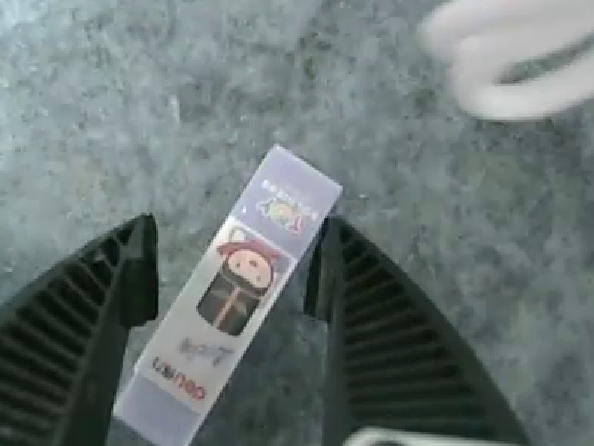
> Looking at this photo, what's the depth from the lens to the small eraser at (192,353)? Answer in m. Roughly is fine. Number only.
0.13
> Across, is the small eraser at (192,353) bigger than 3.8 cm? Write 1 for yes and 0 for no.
0
